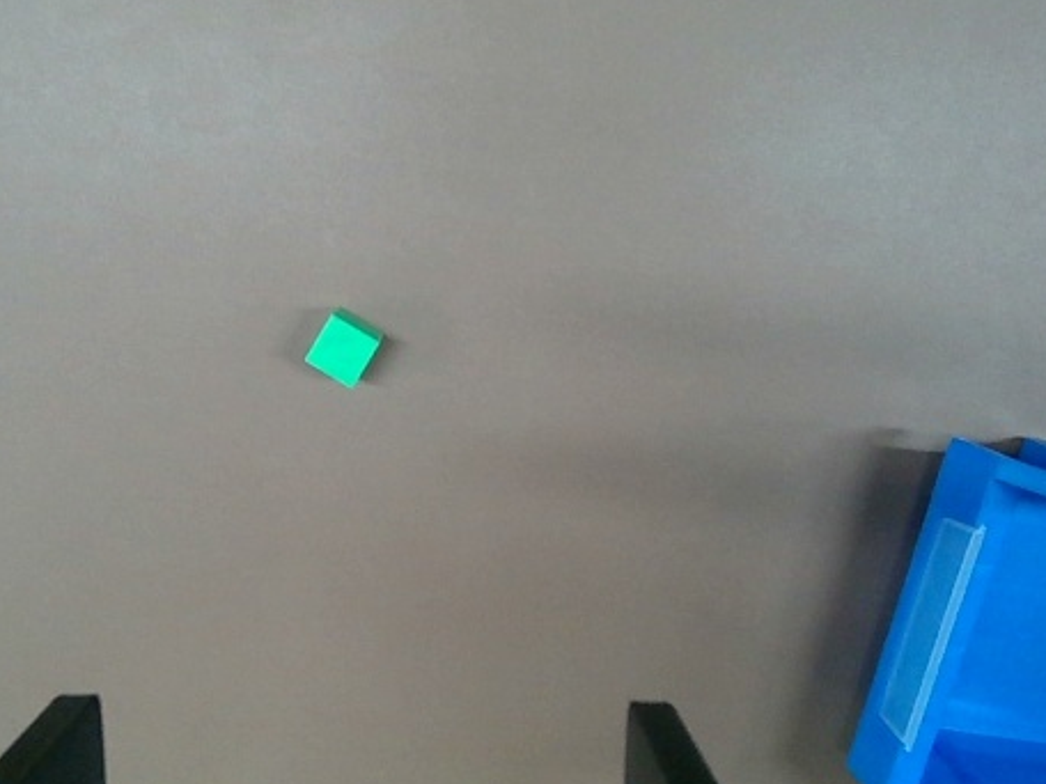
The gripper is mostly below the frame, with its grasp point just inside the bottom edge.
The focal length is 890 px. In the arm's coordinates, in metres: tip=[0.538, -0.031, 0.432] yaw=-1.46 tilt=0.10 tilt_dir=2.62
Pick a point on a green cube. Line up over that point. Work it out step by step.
Green cube: at (347, 345)
Going straight down, the gripper lands at: (446, 404)
Offset right in the image ≈ -0.061 m
Offset up in the image ≈ 0.043 m
Image right, in the arm's axes = (cos(yaw), sin(yaw)) = (cos(-1.46), sin(-1.46)) = (0.111, -0.994)
Image up, in the arm's axes = (-sin(yaw), cos(yaw)) = (0.994, 0.111)
Move = offset right * image right + offset up * image up = -0.061 * (0.111, -0.994) + 0.043 * (0.994, 0.111) = (0.036, 0.065) m
Goal = tip + move = (0.538, -0.031) + (0.036, 0.065) = (0.574, 0.034) m
Length of the move = sqrt(0.036^2 + 0.065^2) = 0.074 m
Lined up before moving (within 0.02 m)? 0.074 >= 0.02, so no
